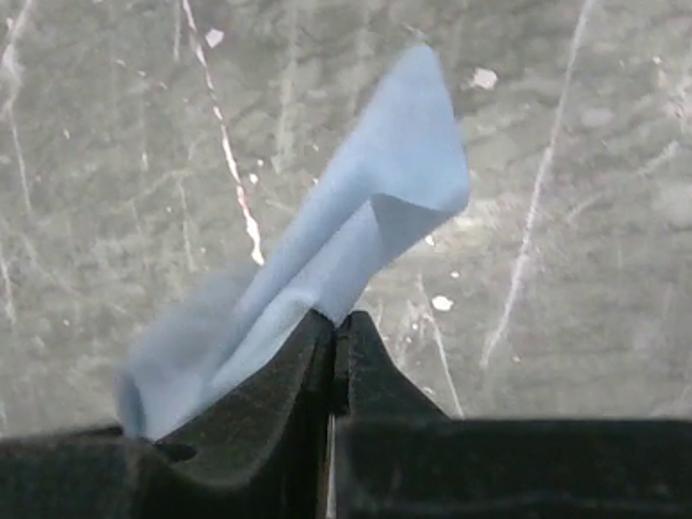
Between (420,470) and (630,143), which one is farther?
(630,143)

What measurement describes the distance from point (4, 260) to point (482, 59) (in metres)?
0.305

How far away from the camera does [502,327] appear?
0.281m

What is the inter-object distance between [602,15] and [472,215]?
85mm

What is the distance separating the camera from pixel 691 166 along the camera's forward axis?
0.731ft

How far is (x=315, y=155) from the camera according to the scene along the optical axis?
285 millimetres

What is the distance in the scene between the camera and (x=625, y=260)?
24.7 centimetres

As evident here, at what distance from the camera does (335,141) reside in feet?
0.913

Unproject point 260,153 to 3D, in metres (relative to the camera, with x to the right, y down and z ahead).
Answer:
(-0.036, -0.045, 0.295)

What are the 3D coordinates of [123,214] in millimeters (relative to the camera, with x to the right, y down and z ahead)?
(-109, -22, 347)

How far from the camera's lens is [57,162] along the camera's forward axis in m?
0.351

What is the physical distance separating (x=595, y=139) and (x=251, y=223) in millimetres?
152

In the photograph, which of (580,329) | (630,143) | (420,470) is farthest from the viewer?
(580,329)

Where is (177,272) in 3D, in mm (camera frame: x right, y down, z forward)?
(-83, 6, 349)

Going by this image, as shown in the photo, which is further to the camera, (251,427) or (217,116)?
(217,116)

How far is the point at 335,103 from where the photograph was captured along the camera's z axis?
270 millimetres

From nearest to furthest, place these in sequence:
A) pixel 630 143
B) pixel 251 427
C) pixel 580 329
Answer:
1. pixel 251 427
2. pixel 630 143
3. pixel 580 329

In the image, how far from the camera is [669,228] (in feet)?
0.770

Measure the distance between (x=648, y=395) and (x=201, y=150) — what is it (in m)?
0.210

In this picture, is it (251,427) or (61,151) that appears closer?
(251,427)

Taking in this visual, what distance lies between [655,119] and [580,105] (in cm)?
2.4

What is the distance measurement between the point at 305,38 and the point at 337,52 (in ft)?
0.046

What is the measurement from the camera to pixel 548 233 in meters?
0.255
